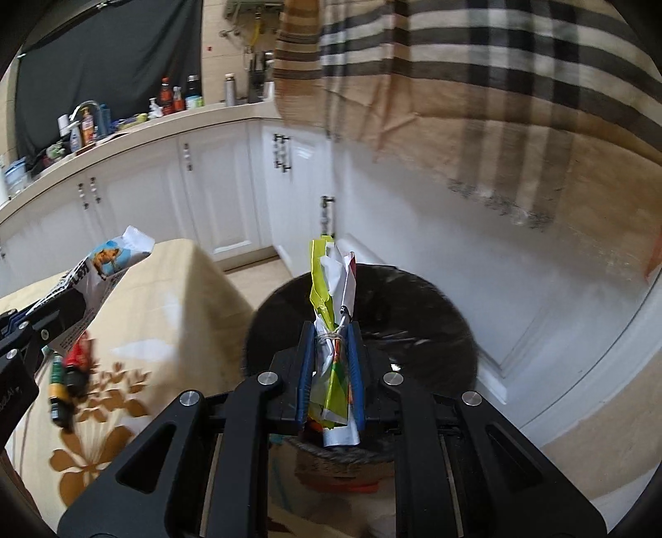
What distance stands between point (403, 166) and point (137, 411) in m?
0.41

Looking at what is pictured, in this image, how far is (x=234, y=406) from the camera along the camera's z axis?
0.06 meters

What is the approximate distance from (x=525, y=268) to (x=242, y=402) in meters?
0.28

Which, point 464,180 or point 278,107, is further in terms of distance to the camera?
point 278,107

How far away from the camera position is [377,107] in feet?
0.84

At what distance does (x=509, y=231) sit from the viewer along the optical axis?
0.734 ft

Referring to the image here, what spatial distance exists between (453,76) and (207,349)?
0.35m

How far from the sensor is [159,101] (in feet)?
3.30

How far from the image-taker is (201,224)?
1.03 m

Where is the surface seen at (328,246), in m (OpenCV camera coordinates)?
(-0.002, -0.011, 0.138)

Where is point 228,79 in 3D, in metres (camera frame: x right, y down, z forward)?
(-0.579, -1.040, 1.044)

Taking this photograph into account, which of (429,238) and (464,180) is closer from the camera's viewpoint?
(464,180)

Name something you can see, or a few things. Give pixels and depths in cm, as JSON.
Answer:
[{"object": "black bin", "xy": [414, 315], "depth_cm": 36.4}]

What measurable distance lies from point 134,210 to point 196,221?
0.995ft

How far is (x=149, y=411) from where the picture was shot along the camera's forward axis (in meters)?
0.12

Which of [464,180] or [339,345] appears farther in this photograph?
[464,180]

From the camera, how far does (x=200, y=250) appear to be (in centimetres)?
30.4

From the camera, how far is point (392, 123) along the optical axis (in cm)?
24.6
